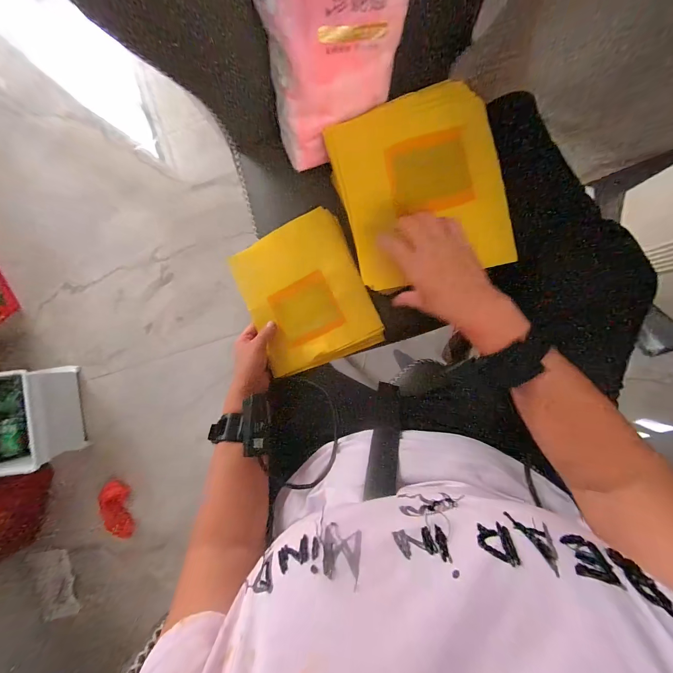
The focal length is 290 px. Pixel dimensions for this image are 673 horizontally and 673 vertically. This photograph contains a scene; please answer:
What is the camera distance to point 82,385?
3.456 feet

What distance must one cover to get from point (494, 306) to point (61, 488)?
1431 millimetres

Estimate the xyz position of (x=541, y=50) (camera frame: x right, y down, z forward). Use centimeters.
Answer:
(28.1, -39.2, 39.5)

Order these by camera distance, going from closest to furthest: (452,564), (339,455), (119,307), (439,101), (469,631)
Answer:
(469,631) → (452,564) → (339,455) → (439,101) → (119,307)

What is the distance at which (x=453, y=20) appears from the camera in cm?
41.0

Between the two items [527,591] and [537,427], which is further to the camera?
[537,427]

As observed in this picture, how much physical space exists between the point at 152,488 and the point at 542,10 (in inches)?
65.91

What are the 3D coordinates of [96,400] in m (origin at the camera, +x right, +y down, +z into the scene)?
(-0.896, 0.239, 1.076)

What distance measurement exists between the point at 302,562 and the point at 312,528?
23mm

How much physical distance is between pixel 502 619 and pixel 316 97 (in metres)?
0.52

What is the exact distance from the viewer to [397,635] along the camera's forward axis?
15.6cm

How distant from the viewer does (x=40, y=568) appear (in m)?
1.02

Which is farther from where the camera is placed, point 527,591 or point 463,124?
point 463,124

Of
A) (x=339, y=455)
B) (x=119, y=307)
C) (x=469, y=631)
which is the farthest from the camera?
(x=119, y=307)

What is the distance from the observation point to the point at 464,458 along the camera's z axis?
1.045ft

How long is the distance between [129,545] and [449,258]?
4.902ft

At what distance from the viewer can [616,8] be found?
1.099 ft

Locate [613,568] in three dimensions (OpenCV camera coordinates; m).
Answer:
(0.163, 0.137, 0.170)

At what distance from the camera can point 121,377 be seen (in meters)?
1.09

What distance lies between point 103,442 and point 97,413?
11.2 centimetres

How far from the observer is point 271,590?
0.19 m

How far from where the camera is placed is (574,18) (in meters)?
0.36

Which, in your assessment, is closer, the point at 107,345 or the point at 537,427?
the point at 537,427
